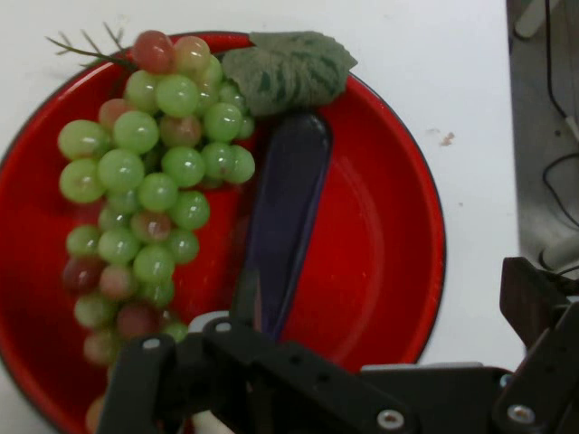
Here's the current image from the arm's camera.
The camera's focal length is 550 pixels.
Prompt: Which is farther from the spot the photo was taken from, the grapes or the leaf?
Response: The leaf.

Prompt: What would you say the width of one of the grapes is in centimetres?
Response: About 1.8cm.

Prompt: What depth would a depth sensor at the camera report for the red plate in centimetres?
Response: About 32.4cm.

Prompt: How far is the eggplant from where the picture was taken in centimetres?
Response: About 29.5cm.

